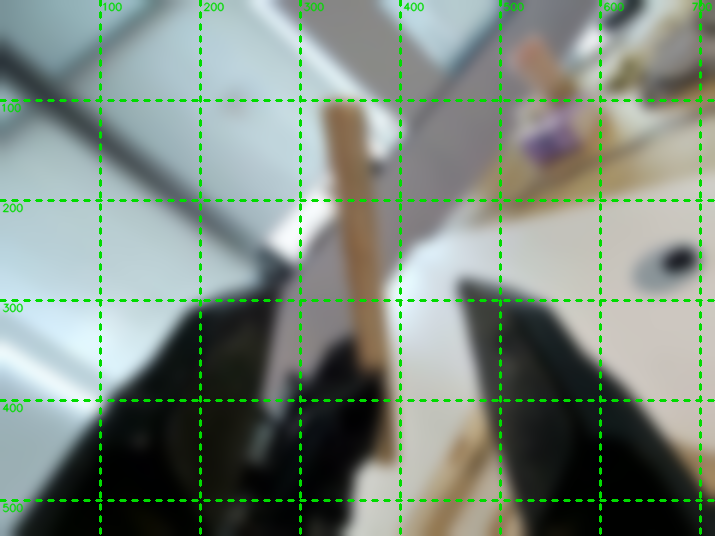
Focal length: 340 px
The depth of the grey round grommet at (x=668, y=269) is 12.4 inches.
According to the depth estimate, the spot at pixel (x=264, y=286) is 3.6 inches from the camera.
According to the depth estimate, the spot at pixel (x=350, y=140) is 4.6 inches from the camera.
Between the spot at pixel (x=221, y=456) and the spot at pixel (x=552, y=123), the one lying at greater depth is the spot at pixel (x=552, y=123).
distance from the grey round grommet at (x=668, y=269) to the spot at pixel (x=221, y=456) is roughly 15.7 inches
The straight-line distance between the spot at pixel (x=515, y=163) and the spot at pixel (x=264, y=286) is 35.6 inches.
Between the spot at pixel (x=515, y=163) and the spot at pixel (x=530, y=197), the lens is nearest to the spot at pixel (x=530, y=197).
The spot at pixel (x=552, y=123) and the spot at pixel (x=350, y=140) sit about 27.7 inches from each other.
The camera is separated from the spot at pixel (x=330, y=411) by 5.4 inches.
